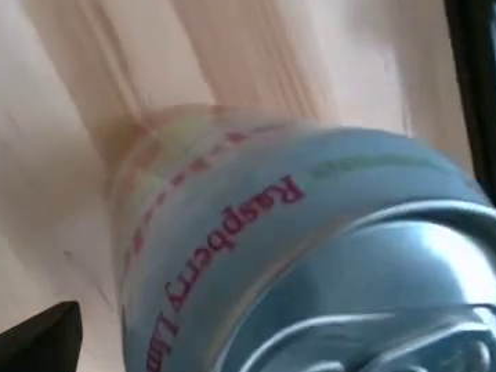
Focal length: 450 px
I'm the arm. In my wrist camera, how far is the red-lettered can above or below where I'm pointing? Moving 1.0 in up aligns it.
